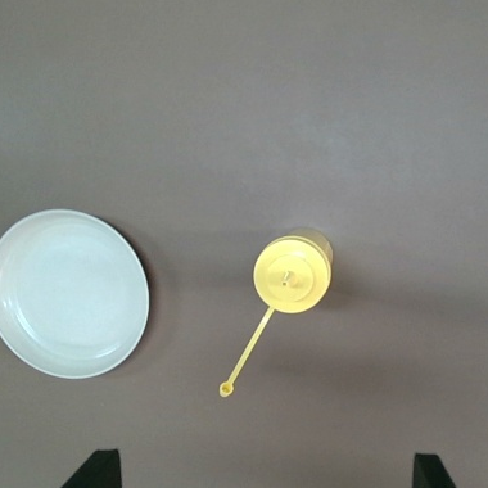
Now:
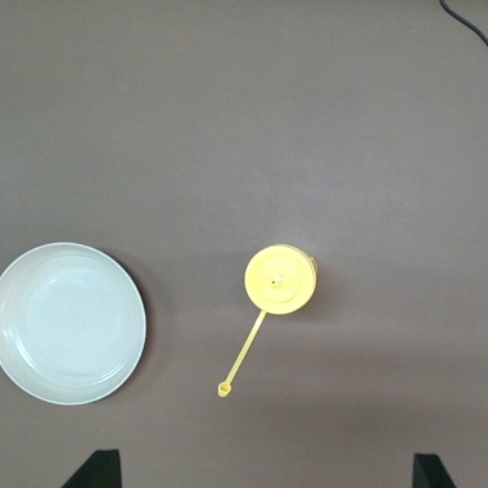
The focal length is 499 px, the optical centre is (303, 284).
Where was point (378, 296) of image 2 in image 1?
[395, 287]
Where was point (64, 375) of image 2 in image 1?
[64, 347]
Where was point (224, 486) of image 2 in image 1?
[222, 467]
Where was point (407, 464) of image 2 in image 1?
[408, 461]
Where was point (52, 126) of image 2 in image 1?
[54, 80]
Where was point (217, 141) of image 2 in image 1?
[232, 108]
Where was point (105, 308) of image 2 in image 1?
[108, 281]
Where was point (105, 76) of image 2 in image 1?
[113, 27]
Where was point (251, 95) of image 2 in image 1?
[271, 58]
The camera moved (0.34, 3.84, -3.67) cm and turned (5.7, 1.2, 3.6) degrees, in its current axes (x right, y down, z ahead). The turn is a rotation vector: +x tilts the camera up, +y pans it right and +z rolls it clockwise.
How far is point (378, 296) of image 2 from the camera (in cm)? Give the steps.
Match in image 1: (395, 287)
Lens distortion: small
With the camera's turn undone = (395, 287) rotated by (-5.7, -1.2, -3.6) degrees = (386, 331)
Disparity in y = 331 - 296 = 35 px
Pixels from centre = 331 - 284 = 47 px
Depth = (focal length * move down - pixels from centre * move ahead) / disparity = (499 * 3.84 - 47 * (-3.67)) / 35 = (1916.16 - (-172.49)) / 35 = 2088.65 / 35 = 59.7 cm
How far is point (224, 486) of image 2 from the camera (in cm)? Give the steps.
Match in image 1: (222, 467)
Lens distortion: small
With the camera's turn undone = (222, 467) rotated by (-5.7, -1.2, -3.6) degrees = (221, 532)
Disparity in y = 532 - 486 = 46 px
Pixels from centre = 532 - 284 = 248 px
Depth = (focal length * move down - pixels from centre * move ahead) / disparity = (499 * 3.84 - 248 * (-3.67)) / 46 = (1916.16 - (-910.16)) / 46 = 2826.32 / 46 = 61.4 cm
